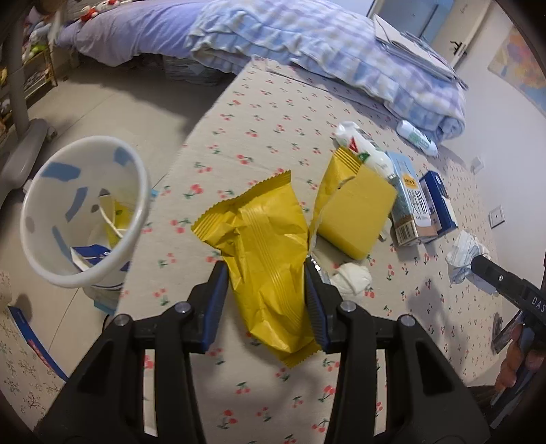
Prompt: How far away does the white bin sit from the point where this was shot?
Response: 26.4 centimetres

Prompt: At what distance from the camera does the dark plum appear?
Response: not in the image

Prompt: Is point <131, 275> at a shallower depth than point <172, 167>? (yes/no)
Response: yes

